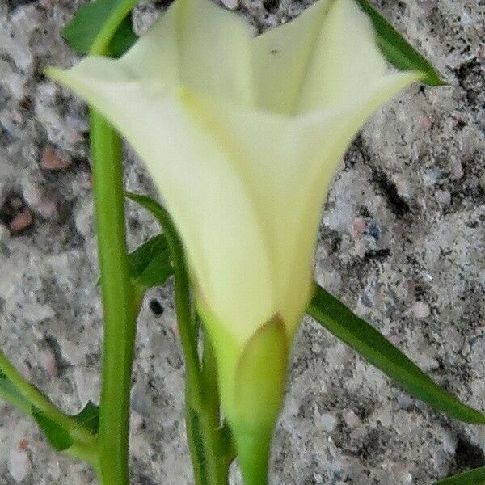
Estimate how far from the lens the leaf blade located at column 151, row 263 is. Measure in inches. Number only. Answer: 4.9
